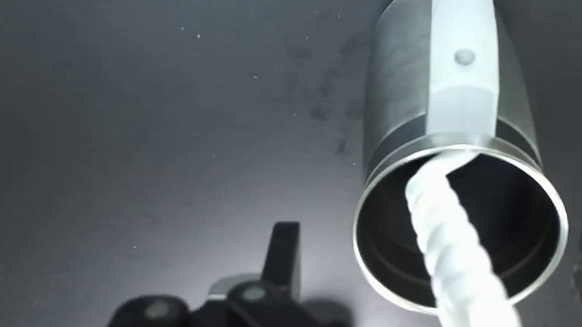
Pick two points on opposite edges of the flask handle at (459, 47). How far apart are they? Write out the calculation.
Actual size ≈ 2.6 cm
Edges: (429, 47), (498, 49)
Size in the image = √((498 - 429)² + (49 - 47)²) = 69 px
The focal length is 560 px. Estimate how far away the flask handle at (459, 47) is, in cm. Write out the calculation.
Distance = focal length · actual size / size in the image = 560 · 2.6 / 69 = 21.1 cm
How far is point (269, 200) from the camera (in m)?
0.516
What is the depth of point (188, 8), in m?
0.428
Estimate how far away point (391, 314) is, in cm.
57.5
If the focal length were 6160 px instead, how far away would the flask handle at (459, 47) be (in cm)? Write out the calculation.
Distance = focal length · actual size / size in the image = 6160 · 2.6 / 69 = 232.1 cm
